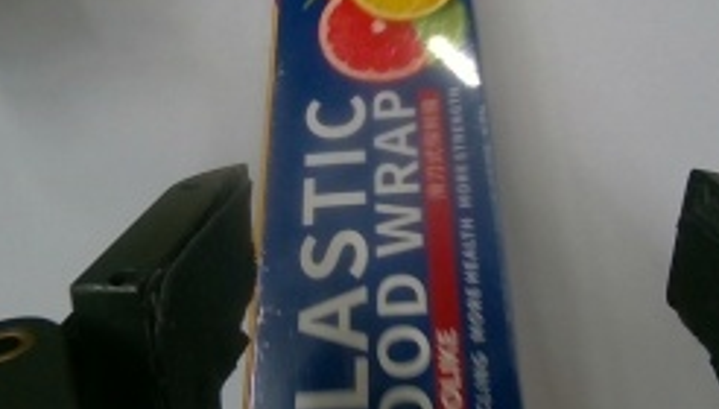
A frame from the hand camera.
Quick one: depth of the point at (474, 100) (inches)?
roughly 5.6 inches
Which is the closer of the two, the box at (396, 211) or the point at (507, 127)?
the box at (396, 211)
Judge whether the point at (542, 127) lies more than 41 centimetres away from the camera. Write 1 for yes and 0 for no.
0
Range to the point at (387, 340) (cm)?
roughly 12.0 centimetres
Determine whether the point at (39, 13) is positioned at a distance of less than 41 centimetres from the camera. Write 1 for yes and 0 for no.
1
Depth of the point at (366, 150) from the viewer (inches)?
roughly 5.5 inches
